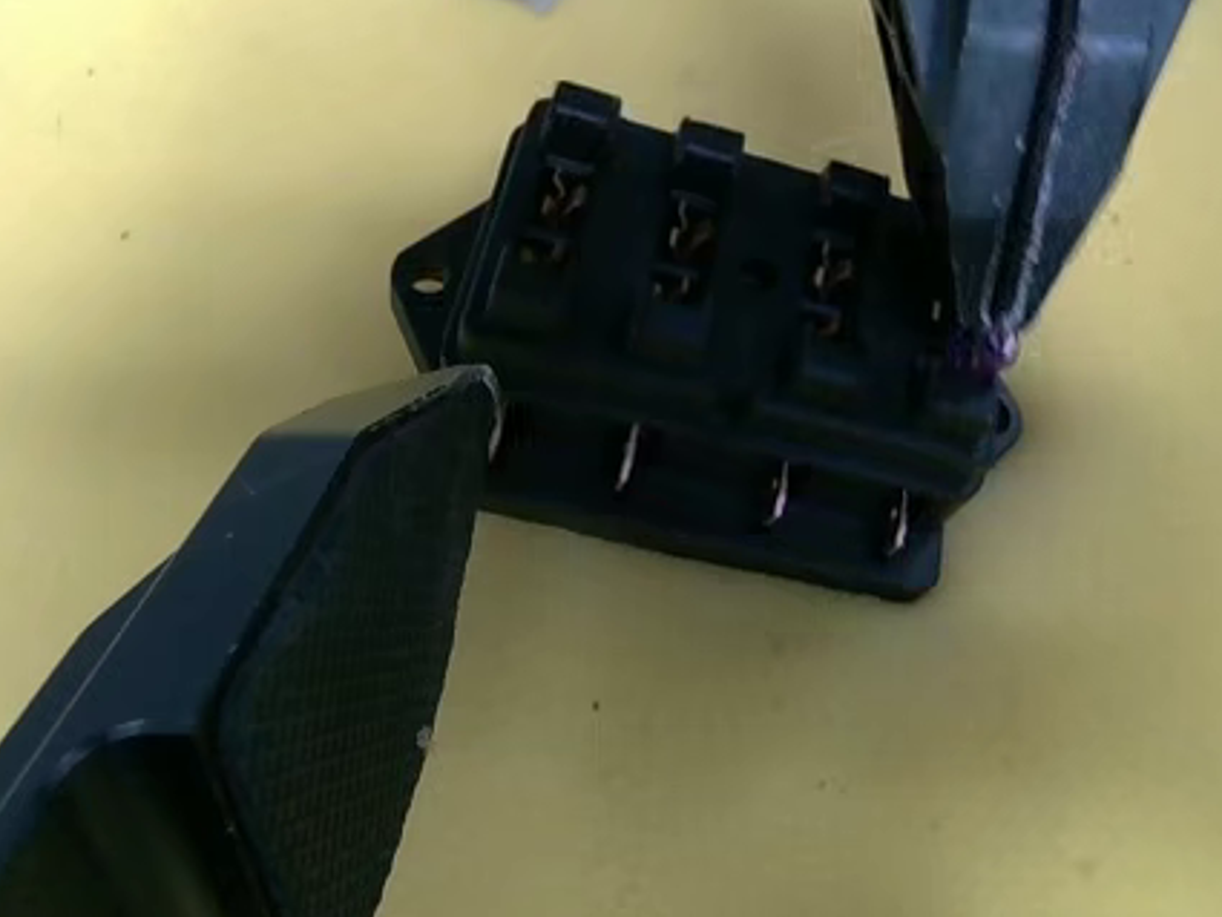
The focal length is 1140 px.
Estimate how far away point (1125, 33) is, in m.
0.10
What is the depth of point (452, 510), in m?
0.09
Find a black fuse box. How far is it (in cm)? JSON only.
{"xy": [711, 326], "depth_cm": 12.1}
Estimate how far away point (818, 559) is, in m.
0.13
